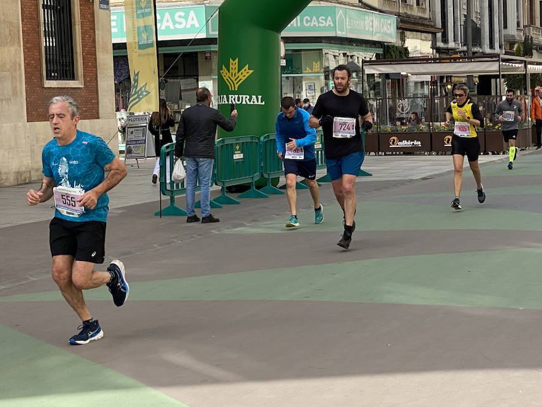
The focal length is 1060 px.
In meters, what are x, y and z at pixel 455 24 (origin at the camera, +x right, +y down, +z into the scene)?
(9.27, -9.02, 53.05)

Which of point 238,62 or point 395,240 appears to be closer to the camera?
point 395,240

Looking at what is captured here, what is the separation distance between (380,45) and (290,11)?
23.8 metres

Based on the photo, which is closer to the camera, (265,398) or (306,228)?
(265,398)

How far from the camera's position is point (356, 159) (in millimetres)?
11537

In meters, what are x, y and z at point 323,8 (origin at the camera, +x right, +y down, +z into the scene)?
(1.76, -6.52, 35.38)

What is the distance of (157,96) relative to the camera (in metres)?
15.9

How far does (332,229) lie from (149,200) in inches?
218

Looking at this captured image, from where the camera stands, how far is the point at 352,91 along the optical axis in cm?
1211

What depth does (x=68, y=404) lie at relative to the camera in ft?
18.5

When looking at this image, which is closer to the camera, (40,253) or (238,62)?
(40,253)

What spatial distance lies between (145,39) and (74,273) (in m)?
9.48

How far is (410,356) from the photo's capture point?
6.35 metres

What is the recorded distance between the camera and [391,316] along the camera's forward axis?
7502 mm

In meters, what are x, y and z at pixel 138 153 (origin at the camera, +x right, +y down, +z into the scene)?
(-3.38, -1.27, 27.42)

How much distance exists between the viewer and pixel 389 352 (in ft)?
21.2

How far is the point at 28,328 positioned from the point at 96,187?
4.69 ft

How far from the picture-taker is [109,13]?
82.3 ft

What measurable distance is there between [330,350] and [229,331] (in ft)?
3.09

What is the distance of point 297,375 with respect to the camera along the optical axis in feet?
19.8

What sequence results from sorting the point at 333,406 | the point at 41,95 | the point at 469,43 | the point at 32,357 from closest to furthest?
the point at 333,406
the point at 32,357
the point at 41,95
the point at 469,43

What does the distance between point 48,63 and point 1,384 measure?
17.9 metres

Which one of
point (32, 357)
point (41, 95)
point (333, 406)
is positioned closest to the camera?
point (333, 406)
